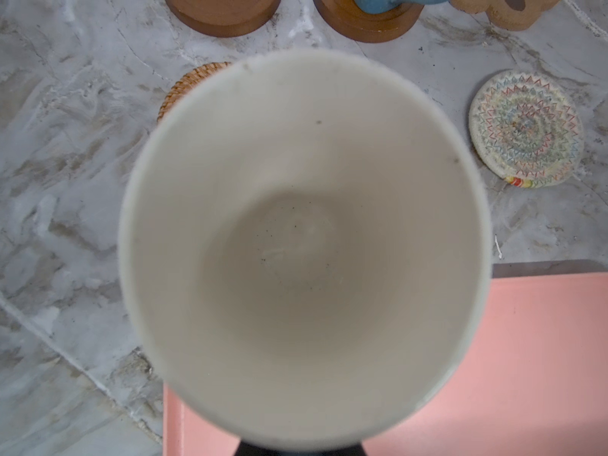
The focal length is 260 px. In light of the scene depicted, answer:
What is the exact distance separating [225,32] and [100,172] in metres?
0.151

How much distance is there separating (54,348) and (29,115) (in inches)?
6.75

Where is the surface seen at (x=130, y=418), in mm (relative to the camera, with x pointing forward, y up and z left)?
(173, -127, 125)

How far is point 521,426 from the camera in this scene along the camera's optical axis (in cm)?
19.9

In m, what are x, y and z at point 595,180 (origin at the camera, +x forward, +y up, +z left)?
(0.245, 0.040, -0.265)

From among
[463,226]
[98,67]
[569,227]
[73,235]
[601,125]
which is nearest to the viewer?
[463,226]

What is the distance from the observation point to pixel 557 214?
0.235 metres

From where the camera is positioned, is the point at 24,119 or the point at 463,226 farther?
the point at 24,119

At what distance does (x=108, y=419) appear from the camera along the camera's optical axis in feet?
0.564

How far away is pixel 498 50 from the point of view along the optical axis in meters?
0.258

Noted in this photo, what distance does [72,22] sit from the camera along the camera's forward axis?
0.715 feet

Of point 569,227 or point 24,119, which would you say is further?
point 569,227

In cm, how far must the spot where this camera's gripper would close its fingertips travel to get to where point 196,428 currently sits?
13.4

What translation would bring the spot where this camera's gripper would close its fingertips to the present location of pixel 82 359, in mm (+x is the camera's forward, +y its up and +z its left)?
(85, -34, 158)

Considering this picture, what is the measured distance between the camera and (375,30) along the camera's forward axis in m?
0.237

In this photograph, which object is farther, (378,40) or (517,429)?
(378,40)

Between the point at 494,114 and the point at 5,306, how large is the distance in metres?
0.419

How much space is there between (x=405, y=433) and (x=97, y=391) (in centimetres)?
22.9

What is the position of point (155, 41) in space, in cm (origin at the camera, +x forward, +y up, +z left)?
(22.3, 14.9, 12.8)

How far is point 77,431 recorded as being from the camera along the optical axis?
0.169 meters

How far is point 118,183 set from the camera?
0.200 meters

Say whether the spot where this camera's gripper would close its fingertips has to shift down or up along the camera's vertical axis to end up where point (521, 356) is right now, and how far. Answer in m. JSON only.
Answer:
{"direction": "down", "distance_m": 0.042}

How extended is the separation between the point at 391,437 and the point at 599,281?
213mm

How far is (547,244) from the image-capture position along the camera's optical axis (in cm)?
22.9

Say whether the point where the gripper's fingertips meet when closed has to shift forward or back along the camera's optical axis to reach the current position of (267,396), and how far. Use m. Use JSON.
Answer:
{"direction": "back", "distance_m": 0.029}

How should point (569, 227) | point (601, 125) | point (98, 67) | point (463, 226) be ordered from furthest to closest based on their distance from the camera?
point (601, 125) → point (569, 227) → point (98, 67) → point (463, 226)

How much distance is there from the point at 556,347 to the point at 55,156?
0.428 m
